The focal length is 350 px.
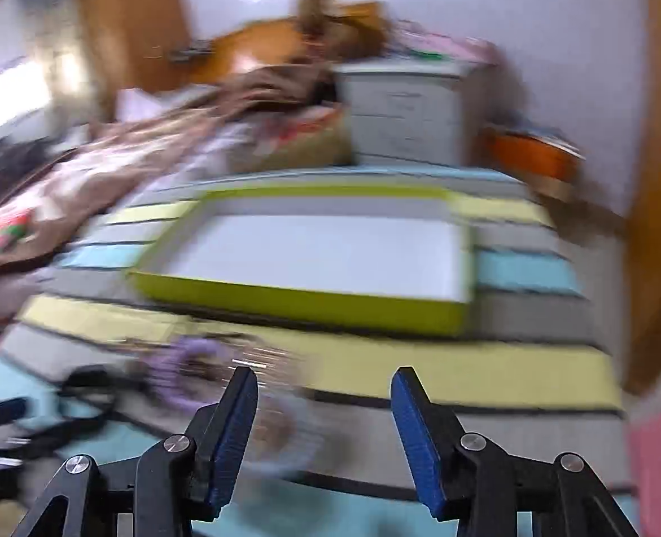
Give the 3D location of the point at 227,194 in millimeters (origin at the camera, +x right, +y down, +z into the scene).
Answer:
(-115, -84, 374)

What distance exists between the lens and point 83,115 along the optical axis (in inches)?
79.47

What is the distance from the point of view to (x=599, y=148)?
3.163ft

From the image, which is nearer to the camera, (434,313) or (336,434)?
(336,434)

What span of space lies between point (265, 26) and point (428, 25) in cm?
86.9

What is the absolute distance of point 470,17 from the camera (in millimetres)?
991

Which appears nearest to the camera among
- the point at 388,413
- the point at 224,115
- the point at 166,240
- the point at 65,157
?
the point at 388,413

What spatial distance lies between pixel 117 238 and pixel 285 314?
31.1cm

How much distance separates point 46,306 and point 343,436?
1.227 ft

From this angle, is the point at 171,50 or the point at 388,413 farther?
the point at 171,50

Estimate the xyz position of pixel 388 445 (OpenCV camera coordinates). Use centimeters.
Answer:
(3.1, 9.3, 16.5)

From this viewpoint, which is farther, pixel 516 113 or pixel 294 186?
pixel 516 113

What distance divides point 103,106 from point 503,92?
8.908 feet

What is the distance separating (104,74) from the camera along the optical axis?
1877 millimetres

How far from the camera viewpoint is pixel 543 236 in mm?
287

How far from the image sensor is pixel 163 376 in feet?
0.620

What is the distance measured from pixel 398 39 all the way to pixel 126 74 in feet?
5.604

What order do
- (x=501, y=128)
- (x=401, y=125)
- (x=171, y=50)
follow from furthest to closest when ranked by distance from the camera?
(x=171, y=50)
(x=501, y=128)
(x=401, y=125)

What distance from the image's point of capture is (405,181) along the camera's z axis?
399 millimetres

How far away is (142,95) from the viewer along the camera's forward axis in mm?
1704

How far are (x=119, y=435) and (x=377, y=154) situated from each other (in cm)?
108.0

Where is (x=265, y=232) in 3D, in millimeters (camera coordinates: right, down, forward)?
(-65, -37, 346)

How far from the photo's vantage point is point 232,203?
0.377 m
